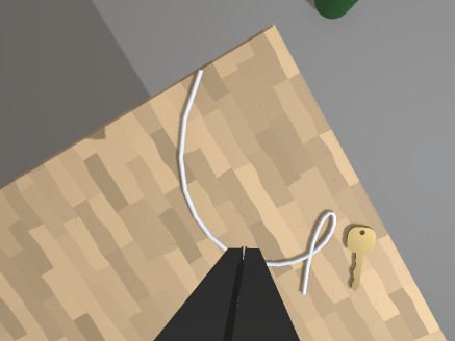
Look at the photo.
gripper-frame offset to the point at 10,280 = 194 millimetres left; 79 millimetres down; 114 millimetres forward
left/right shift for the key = 77 millimetres right
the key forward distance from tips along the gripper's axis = 105 millimetres
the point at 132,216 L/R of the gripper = left
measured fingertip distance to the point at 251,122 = 119 millimetres
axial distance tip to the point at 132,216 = 112 millimetres
